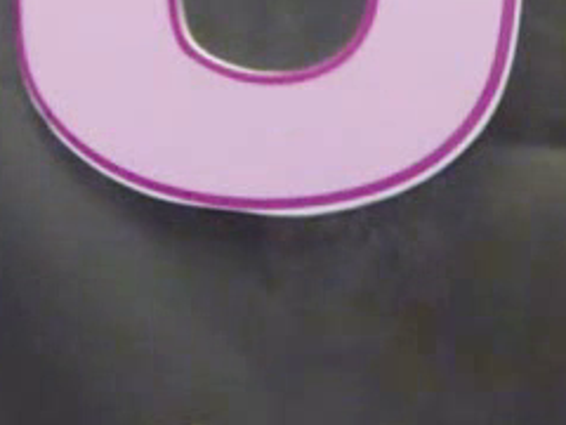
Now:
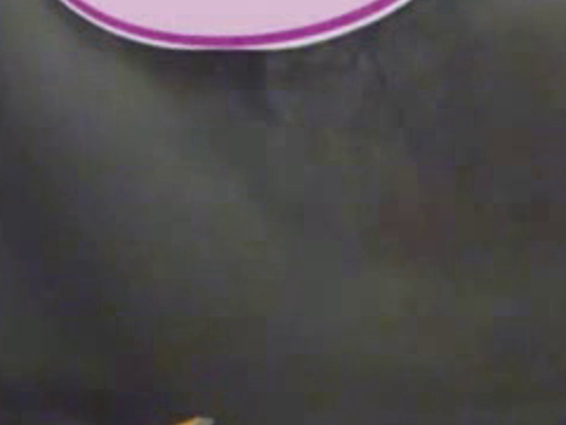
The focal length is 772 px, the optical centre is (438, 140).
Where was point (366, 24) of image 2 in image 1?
[381, 198]
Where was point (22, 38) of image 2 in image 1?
[13, 166]
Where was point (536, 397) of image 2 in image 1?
out of view
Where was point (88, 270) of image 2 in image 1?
[69, 408]
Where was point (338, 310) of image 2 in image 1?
out of view
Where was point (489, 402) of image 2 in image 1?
out of view
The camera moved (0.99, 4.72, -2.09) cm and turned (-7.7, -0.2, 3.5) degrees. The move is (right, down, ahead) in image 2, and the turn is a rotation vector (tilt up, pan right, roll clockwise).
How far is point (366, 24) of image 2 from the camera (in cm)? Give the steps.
In image 1: (381, 198)
Lens distortion: too large to triangulate
Depth by eye ~ 37.0 cm
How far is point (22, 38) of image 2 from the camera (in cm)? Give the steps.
In image 1: (13, 166)
Lens distortion: too large to triangulate
Depth by eye ~ 40.6 cm
